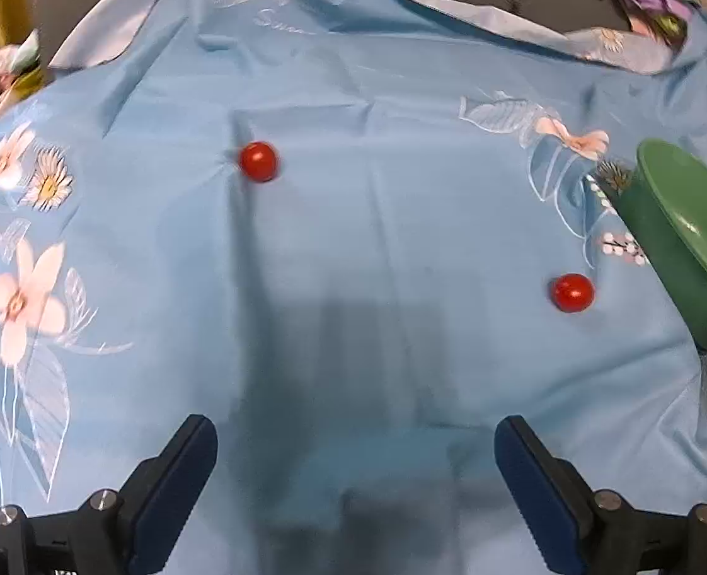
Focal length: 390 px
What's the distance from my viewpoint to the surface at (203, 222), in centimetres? About 20.8cm from the camera.
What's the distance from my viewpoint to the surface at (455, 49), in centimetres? About 46.8cm from the camera.
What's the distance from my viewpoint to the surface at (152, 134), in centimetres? About 26.2cm from the camera.
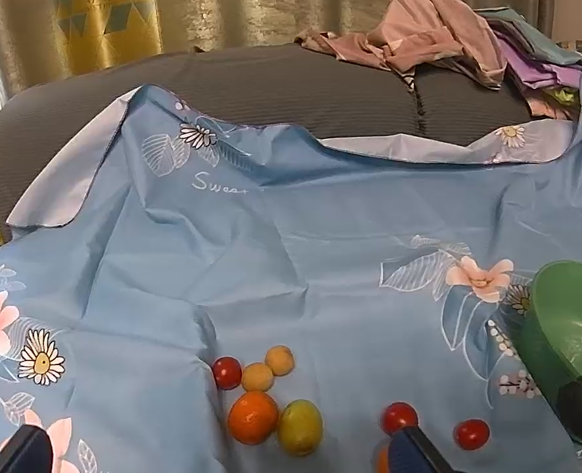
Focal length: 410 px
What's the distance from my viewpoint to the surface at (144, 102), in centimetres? About 56.4cm from the camera.
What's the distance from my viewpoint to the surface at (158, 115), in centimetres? About 57.6cm from the camera.
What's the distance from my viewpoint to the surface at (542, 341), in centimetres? About 28.7cm from the camera.
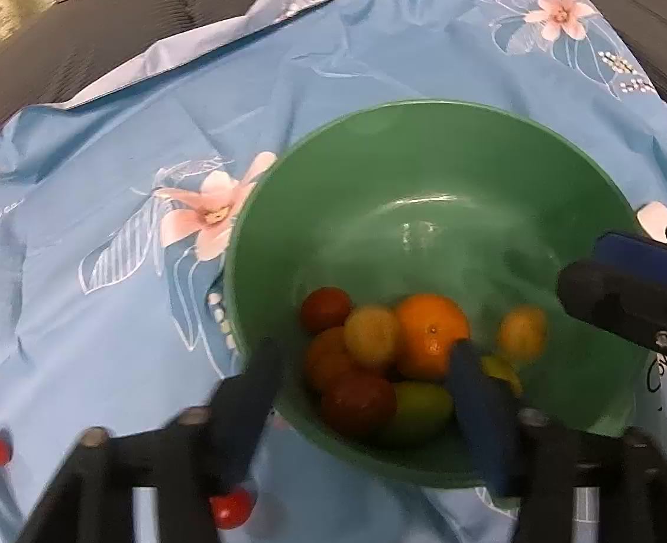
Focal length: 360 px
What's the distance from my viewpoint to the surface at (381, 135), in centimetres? About 21.3cm from the camera.
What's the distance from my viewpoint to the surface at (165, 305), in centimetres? About 23.7cm from the camera.
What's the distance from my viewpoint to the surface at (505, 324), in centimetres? About 17.3cm from the camera.
